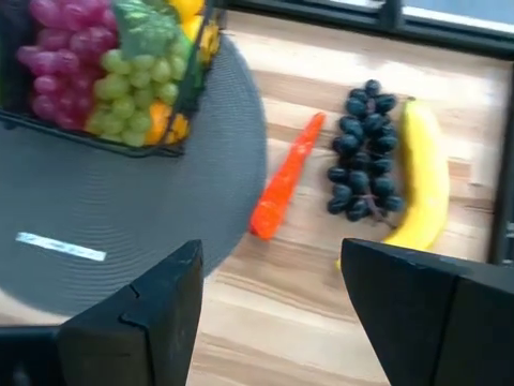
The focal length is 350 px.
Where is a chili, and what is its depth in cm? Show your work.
Pixel: (284, 176)
Edge pixels: (258, 237), (320, 112)
Size in the image = sqrt((320 - 258)^2 + (237 - 112)^2) = 140 px
Actual size ≈ 14.7 cm
Distance from the camera = focal length * actual size / size in the image = 350 * 14.7 / 140 = 36.8 cm
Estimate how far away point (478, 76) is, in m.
0.376
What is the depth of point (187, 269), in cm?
8.2
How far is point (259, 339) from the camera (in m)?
0.349
